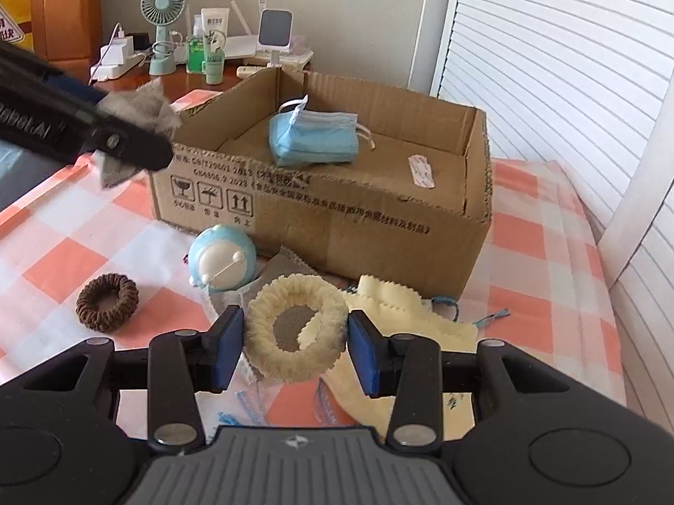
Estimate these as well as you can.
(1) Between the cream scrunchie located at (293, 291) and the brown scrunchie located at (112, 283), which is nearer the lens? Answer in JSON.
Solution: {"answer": "cream scrunchie"}
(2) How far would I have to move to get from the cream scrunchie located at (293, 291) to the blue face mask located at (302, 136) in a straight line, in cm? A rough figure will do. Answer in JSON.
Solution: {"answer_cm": 21}
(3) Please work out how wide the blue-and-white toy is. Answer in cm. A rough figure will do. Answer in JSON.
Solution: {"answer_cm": 4}
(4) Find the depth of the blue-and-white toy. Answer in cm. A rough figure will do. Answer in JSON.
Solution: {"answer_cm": 24}
